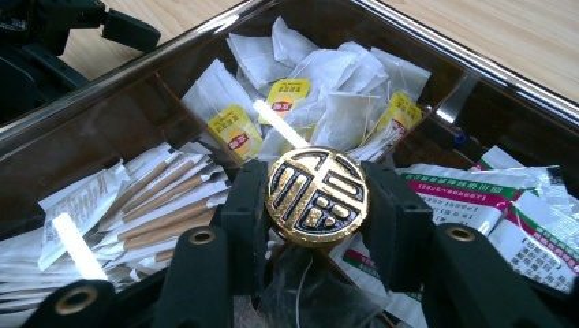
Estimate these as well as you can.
> Give the pixel coordinates of the round gold knob. If something is missing from the image, reply "N/A".
(x=317, y=196)
> Depth ordering question: the point at (x=306, y=60) in front of the point at (x=79, y=194) relative to the camera? (Y/N)
N
